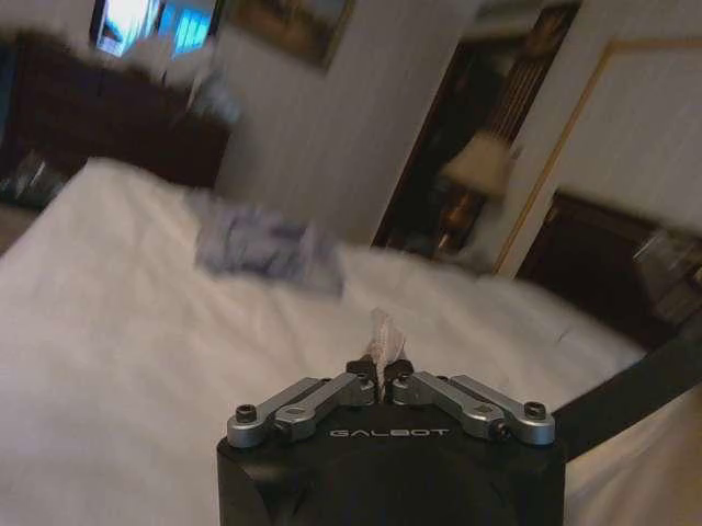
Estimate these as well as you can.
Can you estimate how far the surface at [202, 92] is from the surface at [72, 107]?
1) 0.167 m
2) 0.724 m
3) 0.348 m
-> 2) 0.724 m
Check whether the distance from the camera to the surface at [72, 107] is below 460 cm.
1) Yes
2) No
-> 1) Yes
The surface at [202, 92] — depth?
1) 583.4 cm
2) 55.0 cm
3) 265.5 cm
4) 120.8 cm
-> 3) 265.5 cm
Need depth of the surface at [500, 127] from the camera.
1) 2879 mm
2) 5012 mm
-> 1) 2879 mm
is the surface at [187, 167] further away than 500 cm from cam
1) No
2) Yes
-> 1) No
